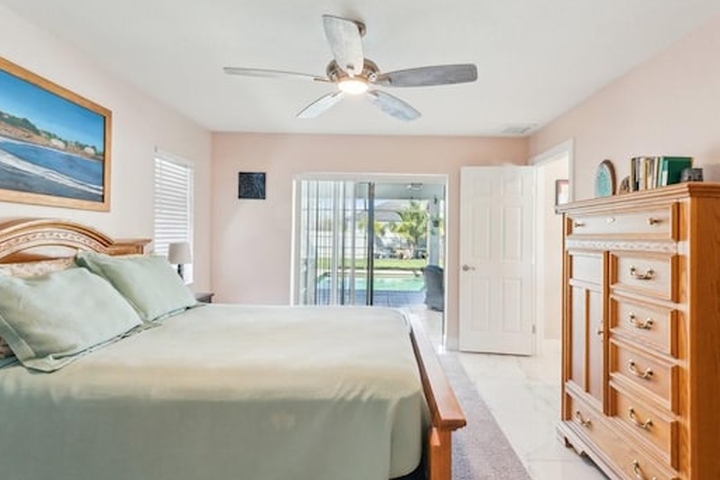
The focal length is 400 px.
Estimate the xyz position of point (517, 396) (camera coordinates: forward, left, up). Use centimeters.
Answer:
(325, -131, -129)

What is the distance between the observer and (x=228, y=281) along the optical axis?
471cm

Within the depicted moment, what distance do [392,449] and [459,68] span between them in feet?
5.82

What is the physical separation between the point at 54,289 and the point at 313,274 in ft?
11.3

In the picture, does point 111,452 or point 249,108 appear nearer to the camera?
point 111,452

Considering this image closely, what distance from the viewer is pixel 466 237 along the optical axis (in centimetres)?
444

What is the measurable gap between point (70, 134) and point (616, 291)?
130 inches

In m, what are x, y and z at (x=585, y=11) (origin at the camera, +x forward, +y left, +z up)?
(1.91, -1.15, 1.16)

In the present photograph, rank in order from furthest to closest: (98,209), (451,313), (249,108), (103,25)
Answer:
(451,313) > (249,108) > (98,209) > (103,25)

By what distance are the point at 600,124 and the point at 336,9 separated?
2.30m

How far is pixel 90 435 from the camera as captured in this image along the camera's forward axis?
1.48 m

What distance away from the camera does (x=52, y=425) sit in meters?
1.49

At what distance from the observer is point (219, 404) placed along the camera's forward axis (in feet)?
4.87

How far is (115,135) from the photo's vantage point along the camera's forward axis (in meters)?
3.00

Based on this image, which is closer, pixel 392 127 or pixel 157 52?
pixel 157 52

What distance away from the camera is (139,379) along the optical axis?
1546mm

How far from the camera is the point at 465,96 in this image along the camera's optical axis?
3.19m

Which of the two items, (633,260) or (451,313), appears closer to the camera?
(633,260)

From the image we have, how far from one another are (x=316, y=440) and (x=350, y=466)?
0.15 metres

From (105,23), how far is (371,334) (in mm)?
2251

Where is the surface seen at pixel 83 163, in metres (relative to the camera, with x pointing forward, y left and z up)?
(2.65, 1.79, 0.50)

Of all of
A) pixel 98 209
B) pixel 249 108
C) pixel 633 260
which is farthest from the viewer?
pixel 249 108

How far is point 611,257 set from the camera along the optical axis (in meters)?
2.02
